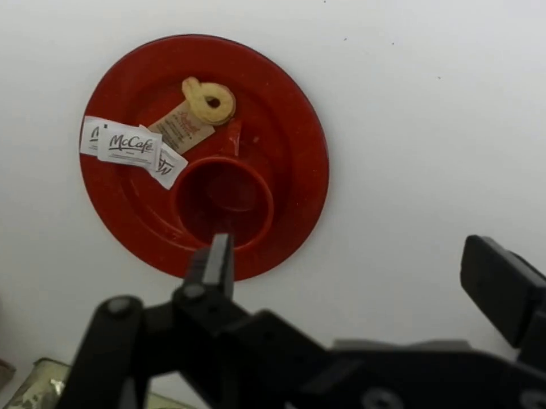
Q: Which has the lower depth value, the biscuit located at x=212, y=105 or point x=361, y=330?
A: The biscuit located at x=212, y=105.
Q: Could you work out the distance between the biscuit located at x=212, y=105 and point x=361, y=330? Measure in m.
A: Best guess: 0.30 m.
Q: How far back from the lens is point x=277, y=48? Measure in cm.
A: Roughly 39 cm from the viewpoint.
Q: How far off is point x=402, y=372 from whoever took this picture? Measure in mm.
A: Roughly 90 mm from the viewpoint.
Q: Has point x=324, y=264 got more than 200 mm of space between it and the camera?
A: Yes.
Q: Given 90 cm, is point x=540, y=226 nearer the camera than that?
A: Yes.
